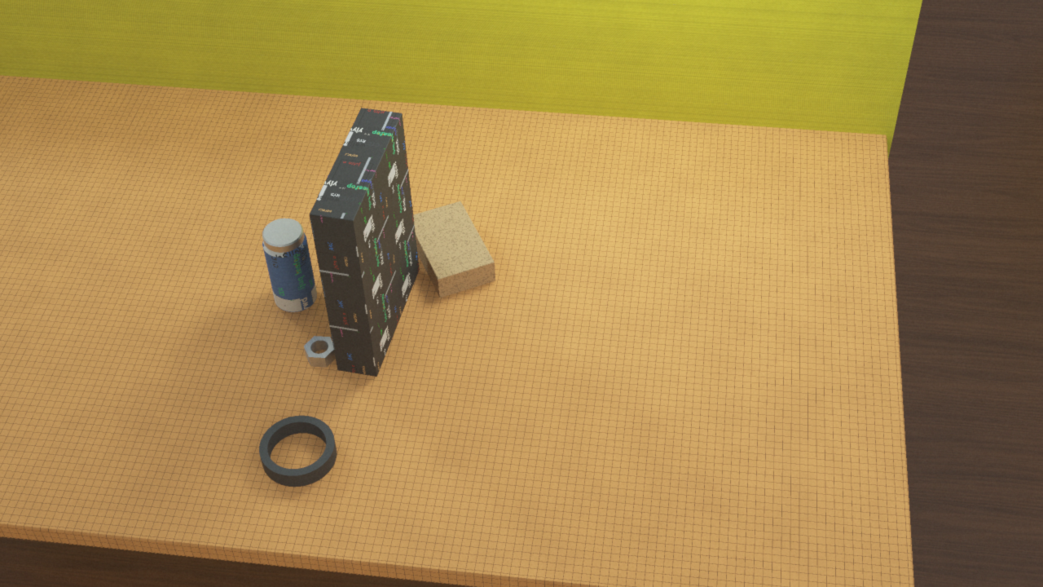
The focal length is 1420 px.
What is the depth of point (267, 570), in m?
2.564
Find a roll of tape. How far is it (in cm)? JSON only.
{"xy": [305, 472], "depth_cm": 180.6}
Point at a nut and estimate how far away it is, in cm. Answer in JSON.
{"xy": [319, 346], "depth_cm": 197.4}
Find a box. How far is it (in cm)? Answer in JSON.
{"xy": [366, 240], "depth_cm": 179.6}
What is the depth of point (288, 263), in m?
1.952
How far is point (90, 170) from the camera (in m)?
2.252
